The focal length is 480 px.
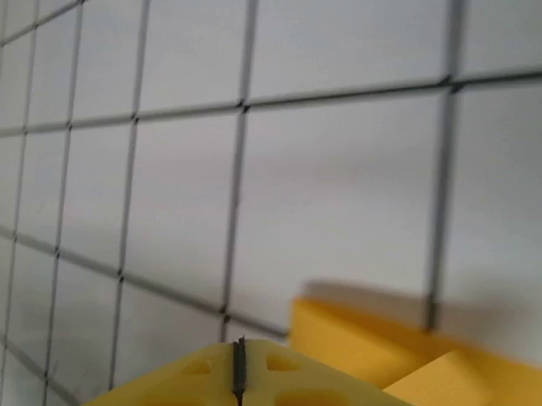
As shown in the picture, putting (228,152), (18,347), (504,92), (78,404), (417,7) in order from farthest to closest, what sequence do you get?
(18,347) > (78,404) > (228,152) > (417,7) > (504,92)

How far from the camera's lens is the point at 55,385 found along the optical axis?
35.6cm

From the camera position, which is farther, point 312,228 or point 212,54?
point 212,54

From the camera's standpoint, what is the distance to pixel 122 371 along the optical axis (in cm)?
29.2

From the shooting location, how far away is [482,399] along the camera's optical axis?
0.482ft

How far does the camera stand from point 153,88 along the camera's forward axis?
286mm

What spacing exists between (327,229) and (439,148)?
5.3 cm

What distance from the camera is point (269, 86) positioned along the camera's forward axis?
0.722ft

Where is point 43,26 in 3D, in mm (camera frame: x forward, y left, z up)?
(420, 208, 162)

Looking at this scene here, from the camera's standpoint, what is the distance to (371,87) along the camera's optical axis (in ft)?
0.604

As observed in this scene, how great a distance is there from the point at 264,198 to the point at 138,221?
106 millimetres

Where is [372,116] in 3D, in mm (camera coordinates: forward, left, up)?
(183, -38, 32)

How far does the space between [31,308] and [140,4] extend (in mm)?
269

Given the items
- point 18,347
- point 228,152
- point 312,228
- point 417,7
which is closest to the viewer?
point 417,7

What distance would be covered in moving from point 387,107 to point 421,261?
0.185ft

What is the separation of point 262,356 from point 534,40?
0.126 m

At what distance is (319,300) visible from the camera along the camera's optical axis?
19.5 cm

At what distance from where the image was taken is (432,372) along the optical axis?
144mm

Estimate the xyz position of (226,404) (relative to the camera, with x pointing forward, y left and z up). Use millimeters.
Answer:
(68, 6, -28)

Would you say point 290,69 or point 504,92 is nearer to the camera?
point 504,92

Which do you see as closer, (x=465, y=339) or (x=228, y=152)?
(x=465, y=339)

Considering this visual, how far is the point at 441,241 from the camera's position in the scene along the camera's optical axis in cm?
16.3

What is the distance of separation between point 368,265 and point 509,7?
0.095 m
